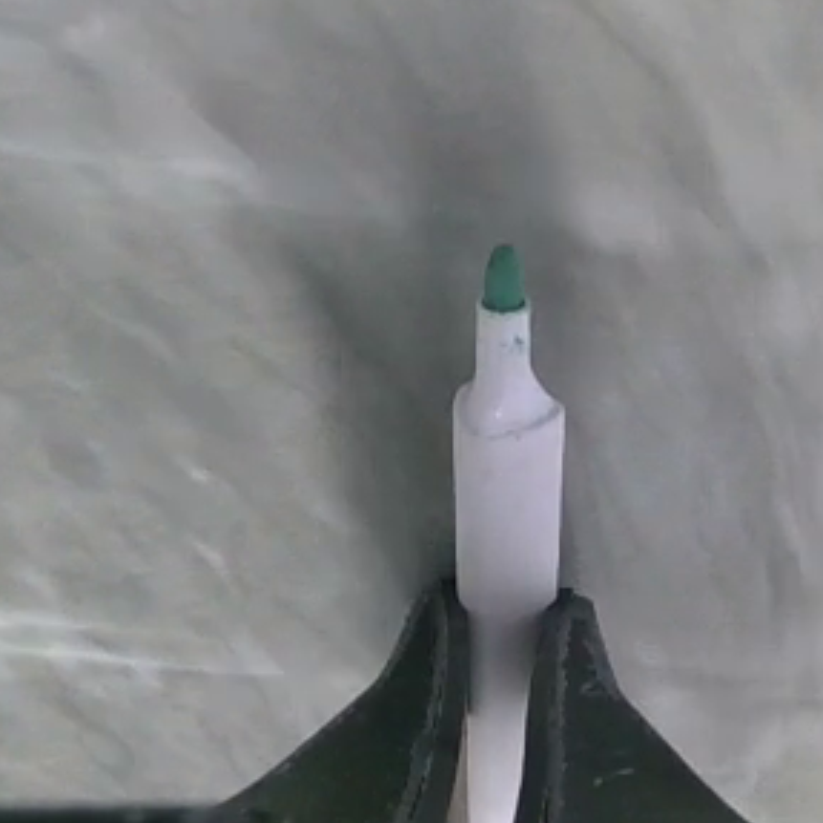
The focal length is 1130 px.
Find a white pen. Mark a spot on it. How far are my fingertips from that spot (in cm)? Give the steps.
Where the fingertips would meet: at (522, 617), depth ~ 14.9 cm
White pen: at (508, 425), depth ~ 12.5 cm
Ahead = object depth - fingertip depth = 12.5 - 14.9 = -2.4 cm
Right of the fingertips ~ -0.1 cm
Down from the fingertips ~ -2.4 cm
Total distance = sqrt(ahead**2 + right**2 + down**2) = sqrt((-2.4)**2 + (-0.1)**2 + (-2.4)**2) = 3.4 cm
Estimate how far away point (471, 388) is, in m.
0.126
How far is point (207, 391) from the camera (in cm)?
12.7
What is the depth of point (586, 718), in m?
0.098
